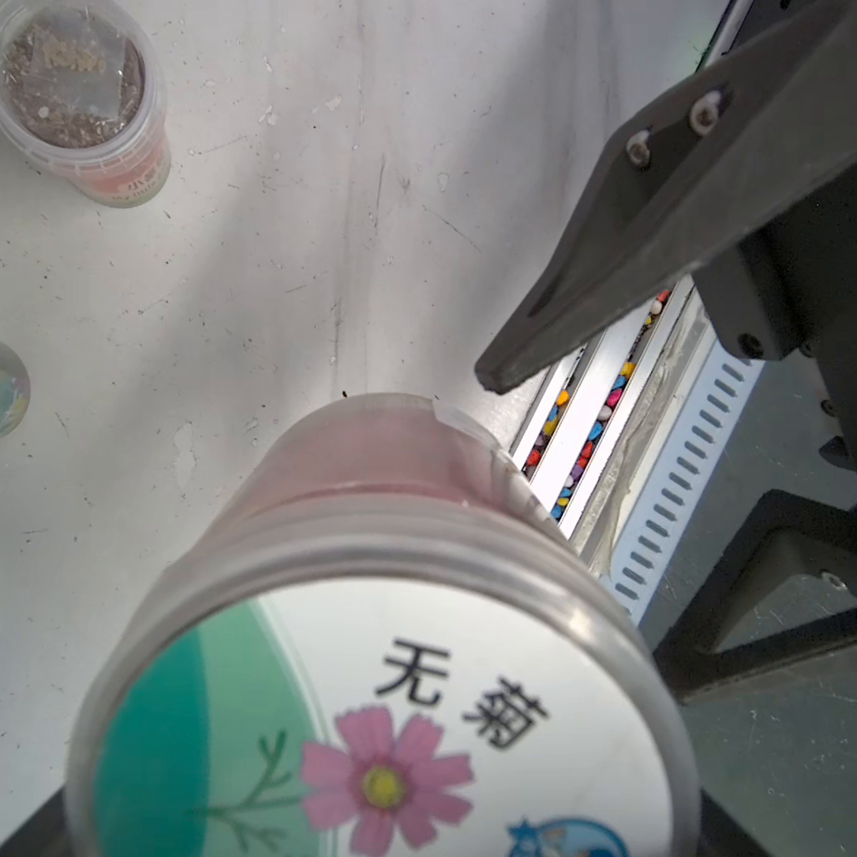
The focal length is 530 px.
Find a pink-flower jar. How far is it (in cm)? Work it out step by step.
Position in the image: (381, 751)
Endpoints: (102, 670), (656, 670)
Size in pixels = 656 − 102 = 554 px
Physical size ≈ 6.4 cm
Depth = focal length × physical size ÷ size in pixels = 530 × 6.4 ÷ 554 = 6.1 cm
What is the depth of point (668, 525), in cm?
35.4
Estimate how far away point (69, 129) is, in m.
0.226
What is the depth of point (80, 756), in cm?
6.2
